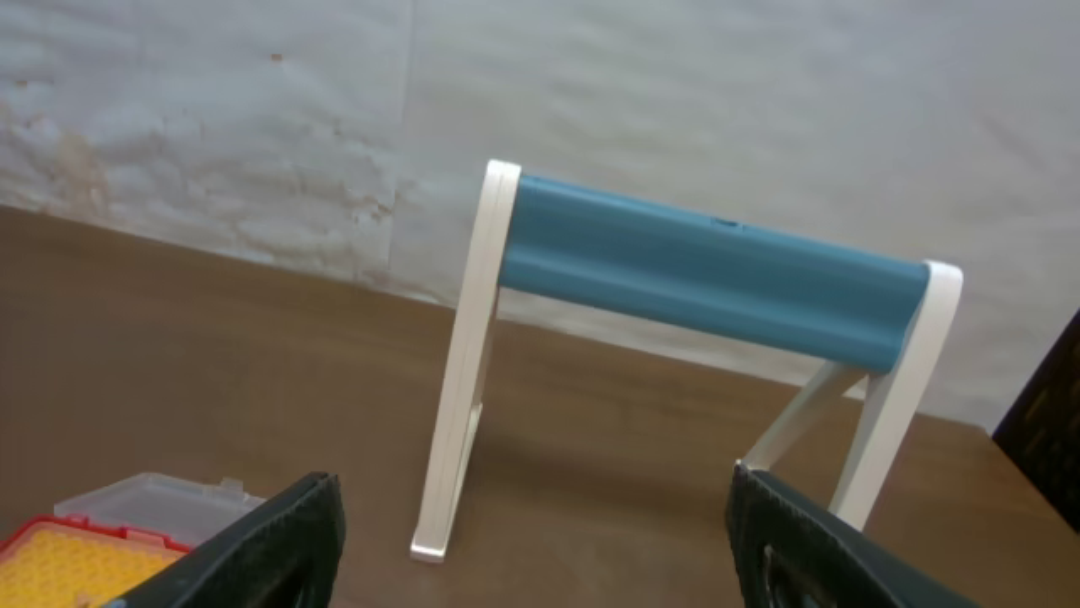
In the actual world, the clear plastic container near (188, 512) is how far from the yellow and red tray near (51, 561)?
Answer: 10 cm
